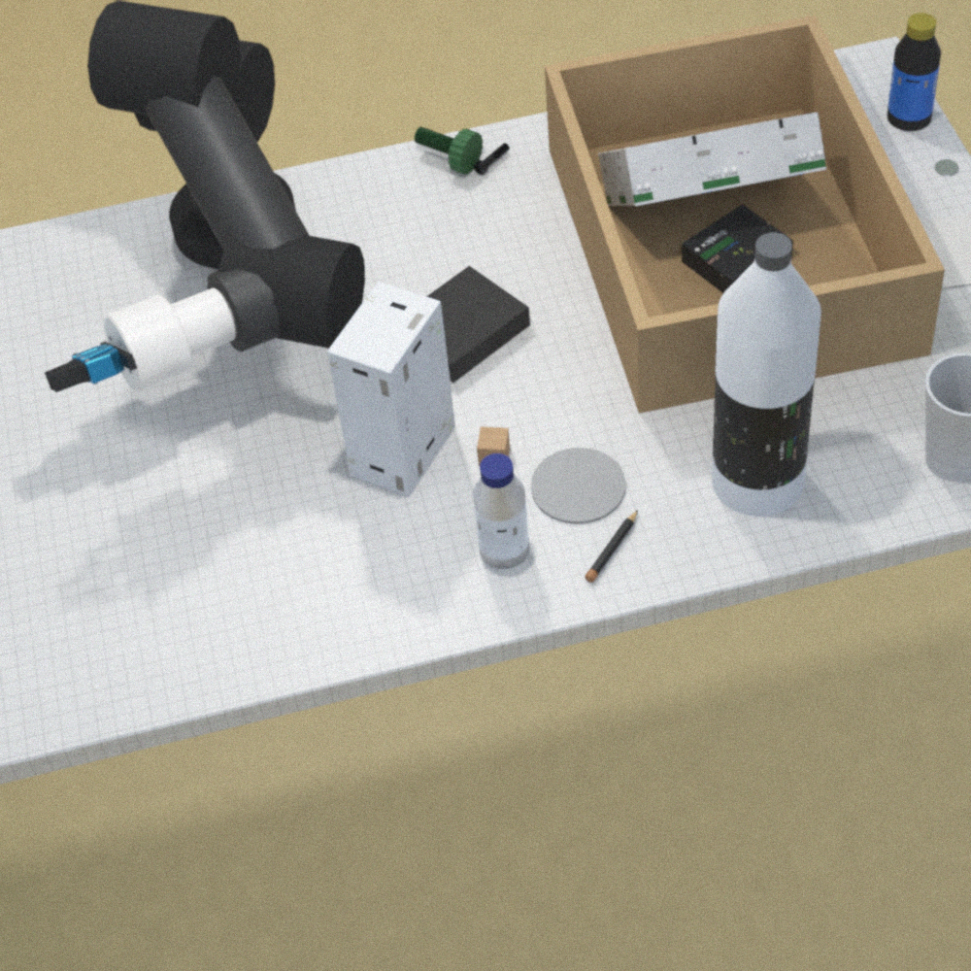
From this vantage point, how far off is the coin near (946, 167) in meters? A rough figure will do. -> 2.1 metres
From this vantage point, how far off is the box near (713, 160) in meters? A rough figure will do. -> 1.9 metres
From this vantage point, how far off is the bottle near (764, 383) in meters? A rough figure will do. -> 1.7 metres
From this vantage point, how far off is the pencil near (610, 548) in meters? A rough figure will do. -> 1.8 metres
From this vantage point, how far off is the point at (608, 512) in meters? A rough figure will do. -> 1.8 metres
From this vantage point, how far off is the point at (824, 114) in meters? A rough figure will do. -> 2.1 metres
